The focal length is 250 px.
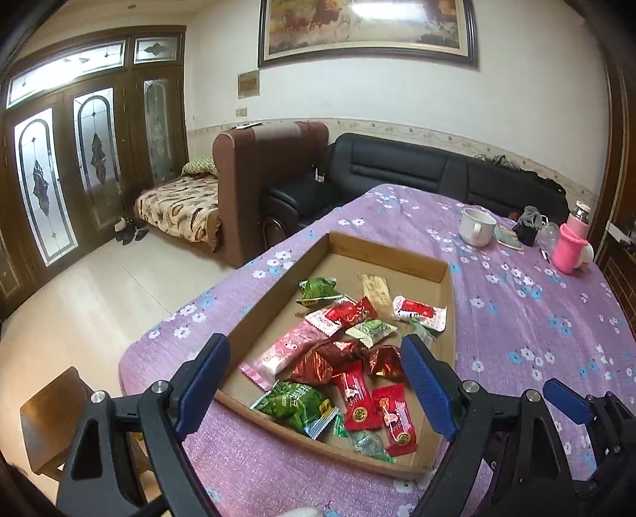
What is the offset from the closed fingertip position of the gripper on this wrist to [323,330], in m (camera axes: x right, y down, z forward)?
(0.009, 0.028, 0.118)

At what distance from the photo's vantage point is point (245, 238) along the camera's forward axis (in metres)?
1.465

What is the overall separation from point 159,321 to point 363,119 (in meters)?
1.998

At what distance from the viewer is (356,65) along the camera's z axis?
1.370m

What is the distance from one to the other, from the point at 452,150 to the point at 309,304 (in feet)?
5.601

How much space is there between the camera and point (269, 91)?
71.51 inches

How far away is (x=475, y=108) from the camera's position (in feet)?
3.719

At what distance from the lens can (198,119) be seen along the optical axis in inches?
94.50

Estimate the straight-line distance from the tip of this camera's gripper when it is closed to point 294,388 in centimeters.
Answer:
8.2

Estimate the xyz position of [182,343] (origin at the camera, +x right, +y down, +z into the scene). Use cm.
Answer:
(-14.7, 8.2, 23.4)

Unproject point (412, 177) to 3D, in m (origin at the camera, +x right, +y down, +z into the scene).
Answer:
(0.627, -0.585, 1.409)

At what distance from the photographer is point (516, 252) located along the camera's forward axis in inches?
17.40

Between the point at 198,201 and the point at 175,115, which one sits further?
the point at 175,115

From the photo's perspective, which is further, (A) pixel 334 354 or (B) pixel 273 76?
(B) pixel 273 76

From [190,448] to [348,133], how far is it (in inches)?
75.01

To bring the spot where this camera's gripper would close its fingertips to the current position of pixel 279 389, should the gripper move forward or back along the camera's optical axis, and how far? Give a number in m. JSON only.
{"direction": "forward", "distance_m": 0.059}

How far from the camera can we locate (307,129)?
154.5 cm

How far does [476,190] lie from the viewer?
122.1 cm

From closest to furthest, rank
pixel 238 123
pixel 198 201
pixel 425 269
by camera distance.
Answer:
pixel 425 269
pixel 198 201
pixel 238 123

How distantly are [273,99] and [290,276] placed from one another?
2.239m

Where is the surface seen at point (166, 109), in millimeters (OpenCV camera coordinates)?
(-1818, -1959, 2110)

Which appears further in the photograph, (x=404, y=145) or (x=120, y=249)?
(x=120, y=249)

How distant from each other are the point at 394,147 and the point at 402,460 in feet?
5.496

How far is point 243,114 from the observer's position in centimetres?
208.5

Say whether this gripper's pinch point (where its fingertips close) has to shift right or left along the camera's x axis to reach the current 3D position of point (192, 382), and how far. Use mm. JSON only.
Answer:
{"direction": "left", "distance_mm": 42}

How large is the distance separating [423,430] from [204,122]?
128.80 inches

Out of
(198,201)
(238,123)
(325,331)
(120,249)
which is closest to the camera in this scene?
(325,331)
